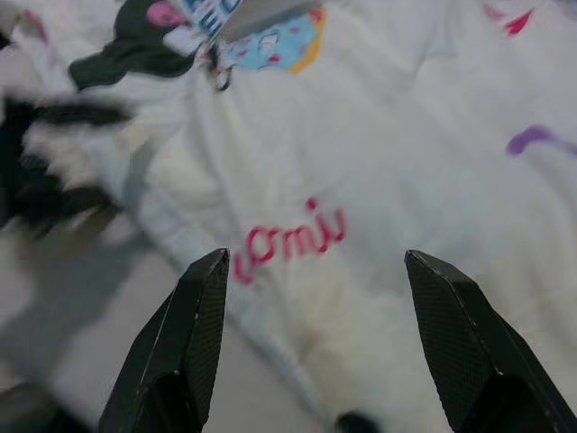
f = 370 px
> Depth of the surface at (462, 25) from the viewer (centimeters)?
32.9 cm
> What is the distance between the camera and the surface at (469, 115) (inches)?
9.9 in
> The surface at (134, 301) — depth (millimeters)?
271 mm
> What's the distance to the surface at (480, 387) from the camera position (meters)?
0.070 m
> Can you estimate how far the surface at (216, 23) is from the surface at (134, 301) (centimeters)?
29.4 cm
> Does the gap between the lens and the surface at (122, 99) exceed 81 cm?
no
